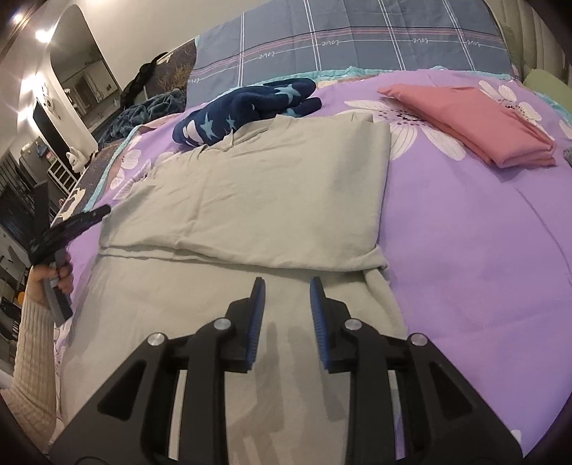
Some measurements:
Input: From point (290, 379), how far is point (434, 238)? (in millimetres) No need to be exact.
Output: 133 millimeters
Input: is the camera less than 97 millimeters away from point (434, 238)
Output: no
Input: How much farther away does point (354, 274) sit than point (290, 379)? (in millimetres) No need to be exact.
Output: 31 millimeters
Input: Camera distance of point (286, 384)? (in millimetres) No need to be exact.
Output: 111 millimeters
Input: Say whether point (399, 377) is located less than 100 millimeters from the camera that shot this.
Output: yes
Input: Let me know the depth of point (241, 195). (in millimetres) No need to be exact.
Output: 234 millimeters
Input: Let me know the depth of point (210, 287). (in millimetres) No need to be exact.
Output: 177 millimeters
